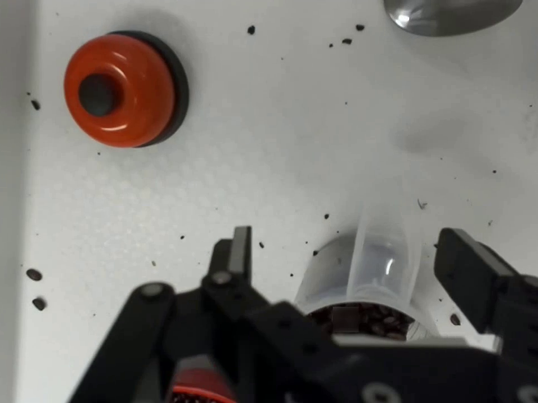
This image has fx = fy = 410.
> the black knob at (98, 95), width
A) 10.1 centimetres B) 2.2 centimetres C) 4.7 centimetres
B
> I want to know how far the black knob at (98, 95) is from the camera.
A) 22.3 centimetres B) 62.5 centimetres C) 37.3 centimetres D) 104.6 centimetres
A
